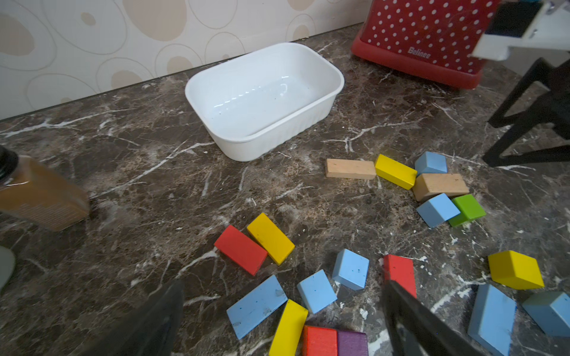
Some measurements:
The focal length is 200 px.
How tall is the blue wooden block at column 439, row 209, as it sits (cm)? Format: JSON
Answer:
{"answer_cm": 3.1}
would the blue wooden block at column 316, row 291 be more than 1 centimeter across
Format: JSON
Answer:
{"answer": true}
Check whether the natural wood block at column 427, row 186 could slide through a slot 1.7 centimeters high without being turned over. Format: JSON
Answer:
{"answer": false}
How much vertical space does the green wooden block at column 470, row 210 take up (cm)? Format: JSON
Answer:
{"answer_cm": 3.0}
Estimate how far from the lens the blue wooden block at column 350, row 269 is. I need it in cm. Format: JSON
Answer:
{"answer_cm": 22.1}
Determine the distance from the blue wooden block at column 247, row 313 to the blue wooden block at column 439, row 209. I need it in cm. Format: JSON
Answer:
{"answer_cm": 26.8}
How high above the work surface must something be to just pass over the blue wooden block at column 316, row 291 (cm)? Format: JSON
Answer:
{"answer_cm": 3.1}
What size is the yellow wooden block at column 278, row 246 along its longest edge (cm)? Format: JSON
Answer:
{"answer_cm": 5.9}
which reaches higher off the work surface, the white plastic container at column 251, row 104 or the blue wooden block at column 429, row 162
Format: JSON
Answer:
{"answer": "white plastic container"}
